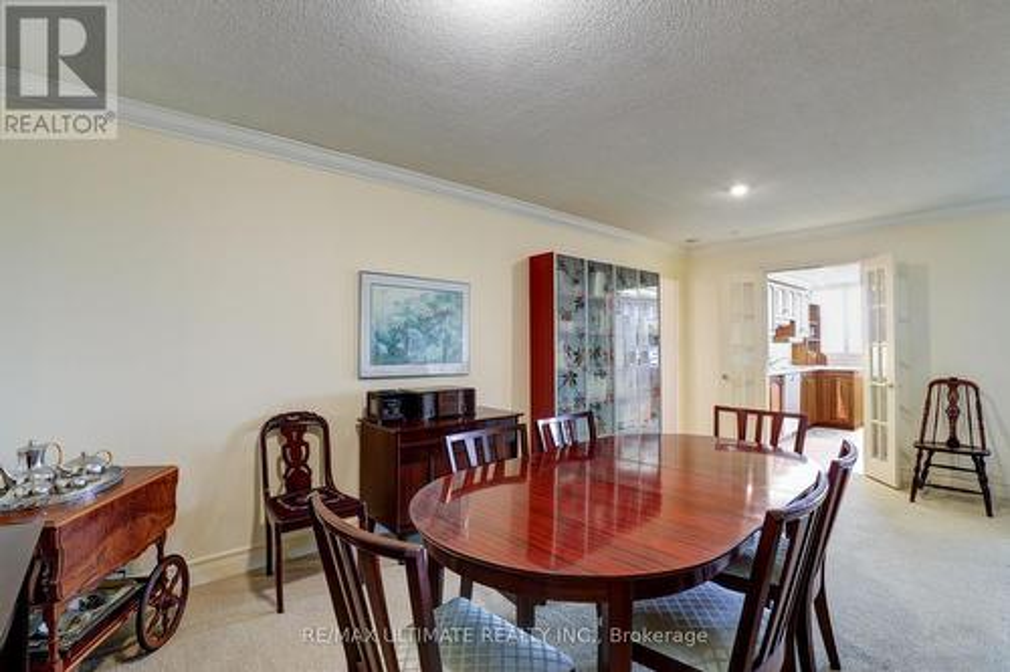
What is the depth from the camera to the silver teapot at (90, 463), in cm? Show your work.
Edges: (62, 465), (112, 462)
Actual size across the view ≈ 19.3 cm
Size in pixels = √((112 − 62)² + (465 − 462)²) = 50 px
Focal length ≈ 490 px
Distance from the camera = focal length × actual size / size in pixels = 490 × 19.3 / 50 = 189.1 cm
